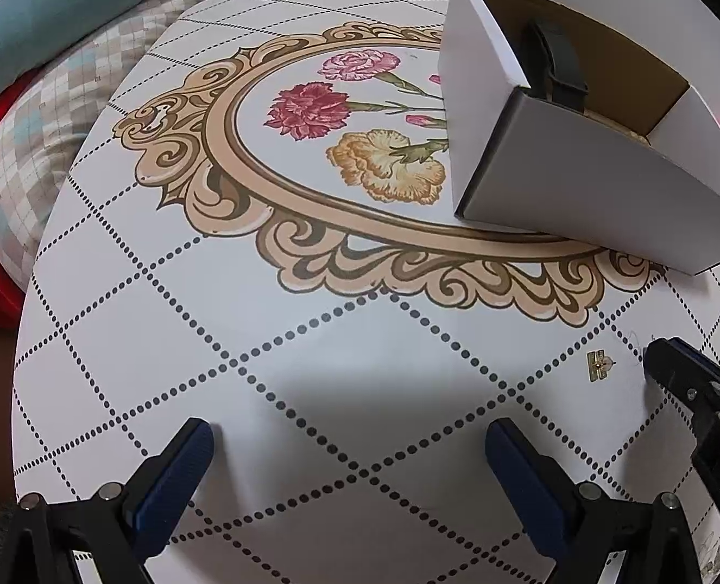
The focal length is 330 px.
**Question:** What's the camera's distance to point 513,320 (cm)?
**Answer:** around 12.0 cm

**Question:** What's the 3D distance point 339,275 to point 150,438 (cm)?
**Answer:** around 10.1 cm

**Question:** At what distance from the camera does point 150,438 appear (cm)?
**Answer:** around 10.4 cm

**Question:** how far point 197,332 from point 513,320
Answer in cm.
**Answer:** around 12.2 cm

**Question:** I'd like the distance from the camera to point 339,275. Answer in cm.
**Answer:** around 12.5 cm

